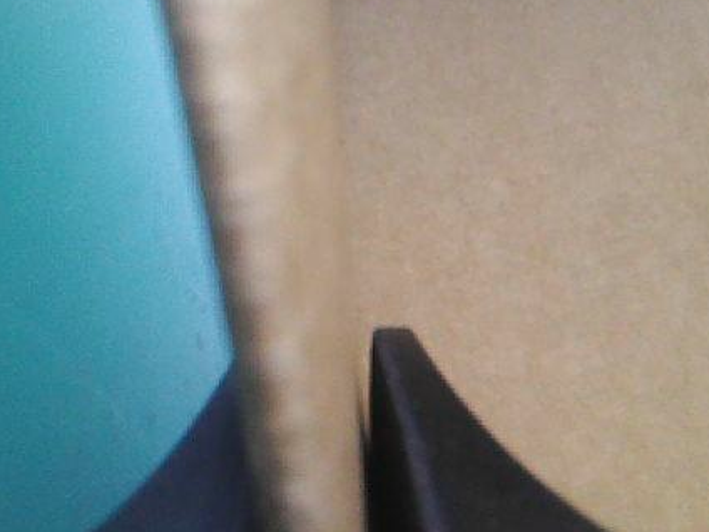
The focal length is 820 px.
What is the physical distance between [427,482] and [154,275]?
0.304 m

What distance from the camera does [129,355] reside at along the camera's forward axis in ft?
1.168

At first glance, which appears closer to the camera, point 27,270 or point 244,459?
point 244,459

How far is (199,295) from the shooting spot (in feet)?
1.200

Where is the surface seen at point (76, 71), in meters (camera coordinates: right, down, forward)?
(-0.141, -0.099, 0.408)

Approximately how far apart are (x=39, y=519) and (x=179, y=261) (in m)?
0.115

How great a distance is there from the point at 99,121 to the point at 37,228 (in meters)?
0.061

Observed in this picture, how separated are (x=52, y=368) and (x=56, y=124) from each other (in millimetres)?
121

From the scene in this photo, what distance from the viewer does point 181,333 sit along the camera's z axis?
0.359 m

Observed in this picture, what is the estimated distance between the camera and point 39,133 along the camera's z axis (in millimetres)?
394

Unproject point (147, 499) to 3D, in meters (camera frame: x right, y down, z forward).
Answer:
(-0.019, 0.021, 0.079)

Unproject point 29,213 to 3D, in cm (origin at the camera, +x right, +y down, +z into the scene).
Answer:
(-15.0, -2.4, 37.8)

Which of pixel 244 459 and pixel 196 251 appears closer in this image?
pixel 244 459

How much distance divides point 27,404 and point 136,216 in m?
0.092

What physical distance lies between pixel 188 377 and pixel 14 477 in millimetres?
77

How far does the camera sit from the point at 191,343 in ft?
1.173

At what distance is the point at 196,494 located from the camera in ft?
0.259

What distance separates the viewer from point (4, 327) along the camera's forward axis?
359 millimetres

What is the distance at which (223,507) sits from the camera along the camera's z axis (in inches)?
3.01

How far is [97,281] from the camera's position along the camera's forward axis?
367 mm
